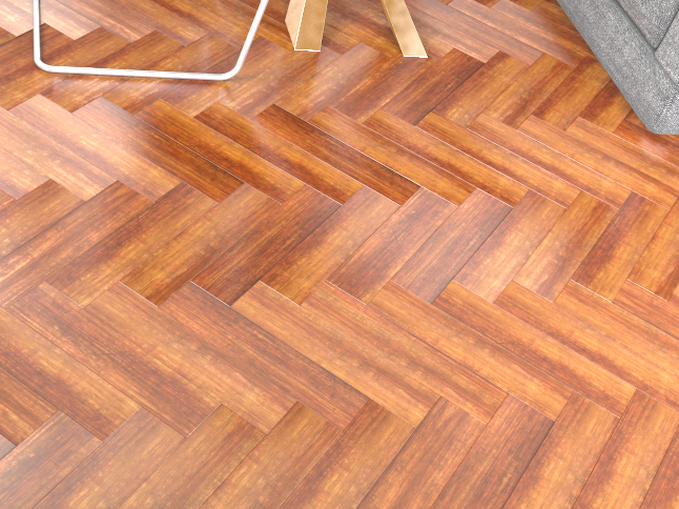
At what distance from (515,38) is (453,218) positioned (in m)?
1.22

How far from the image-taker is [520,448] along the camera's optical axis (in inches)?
91.3

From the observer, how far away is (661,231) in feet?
10.2

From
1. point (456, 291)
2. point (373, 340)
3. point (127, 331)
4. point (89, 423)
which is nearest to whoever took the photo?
point (89, 423)

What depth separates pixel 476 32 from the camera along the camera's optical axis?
3.79 m

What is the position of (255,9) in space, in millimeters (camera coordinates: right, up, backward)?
(-316, 912, -3543)

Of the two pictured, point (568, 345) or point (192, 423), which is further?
point (568, 345)

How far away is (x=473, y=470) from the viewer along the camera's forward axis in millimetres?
2235

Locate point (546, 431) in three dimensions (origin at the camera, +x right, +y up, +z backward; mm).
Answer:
(520, -448, -2378)

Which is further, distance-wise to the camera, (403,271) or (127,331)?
(403,271)

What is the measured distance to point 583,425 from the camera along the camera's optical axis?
2424mm

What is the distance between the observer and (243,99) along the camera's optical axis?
10.2 feet

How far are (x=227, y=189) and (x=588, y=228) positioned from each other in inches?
45.2

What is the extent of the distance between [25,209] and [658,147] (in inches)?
87.5

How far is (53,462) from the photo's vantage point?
6.49ft

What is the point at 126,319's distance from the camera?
7.61ft

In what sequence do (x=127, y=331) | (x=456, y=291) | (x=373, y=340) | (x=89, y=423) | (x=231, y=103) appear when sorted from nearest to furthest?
(x=89, y=423), (x=127, y=331), (x=373, y=340), (x=456, y=291), (x=231, y=103)

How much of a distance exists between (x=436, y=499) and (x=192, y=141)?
136 centimetres

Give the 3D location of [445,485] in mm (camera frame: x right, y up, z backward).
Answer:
(248, -542, -2186)

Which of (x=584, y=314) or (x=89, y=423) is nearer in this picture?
(x=89, y=423)

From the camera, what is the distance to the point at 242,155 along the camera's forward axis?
290 centimetres

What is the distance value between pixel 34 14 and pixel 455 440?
2040 millimetres

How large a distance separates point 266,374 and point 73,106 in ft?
3.81
